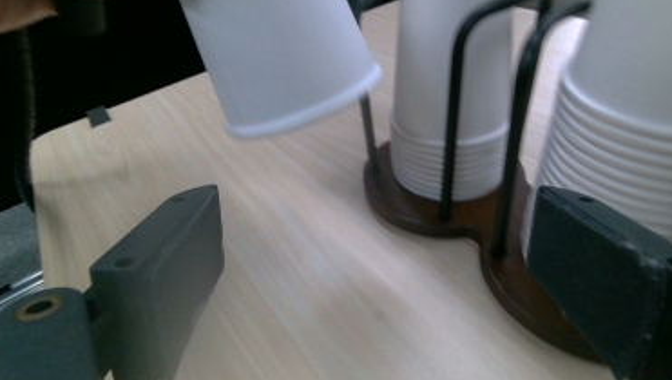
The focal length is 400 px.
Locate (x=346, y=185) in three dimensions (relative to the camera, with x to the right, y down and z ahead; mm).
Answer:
(8, -4, 289)

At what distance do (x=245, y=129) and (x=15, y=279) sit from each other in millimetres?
1460

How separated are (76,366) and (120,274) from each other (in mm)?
16

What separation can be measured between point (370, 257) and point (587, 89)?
14.3 centimetres

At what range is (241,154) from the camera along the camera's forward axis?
1.116ft

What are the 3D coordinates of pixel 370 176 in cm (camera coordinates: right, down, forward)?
(2.4, -1.0, 27.6)

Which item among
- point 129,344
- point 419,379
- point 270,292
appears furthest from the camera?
point 270,292

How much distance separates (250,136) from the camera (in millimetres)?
150

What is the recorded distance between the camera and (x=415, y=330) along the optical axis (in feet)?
0.647

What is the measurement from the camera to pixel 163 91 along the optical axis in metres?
0.470

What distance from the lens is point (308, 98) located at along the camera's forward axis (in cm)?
14.2

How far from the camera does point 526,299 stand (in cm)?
18.9

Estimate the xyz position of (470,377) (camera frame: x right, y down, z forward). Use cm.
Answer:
(6.0, 8.4, 17.7)

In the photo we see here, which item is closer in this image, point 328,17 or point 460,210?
point 328,17

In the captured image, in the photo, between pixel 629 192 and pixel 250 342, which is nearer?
pixel 629 192

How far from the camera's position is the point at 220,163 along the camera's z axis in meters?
0.335

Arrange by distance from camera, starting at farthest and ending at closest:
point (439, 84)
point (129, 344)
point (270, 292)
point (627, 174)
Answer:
point (270, 292)
point (439, 84)
point (627, 174)
point (129, 344)

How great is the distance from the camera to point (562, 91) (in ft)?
0.489

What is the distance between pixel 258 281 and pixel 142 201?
0.138 metres

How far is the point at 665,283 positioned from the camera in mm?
54

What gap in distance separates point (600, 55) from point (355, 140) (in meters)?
0.217

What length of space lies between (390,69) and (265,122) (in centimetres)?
31.5
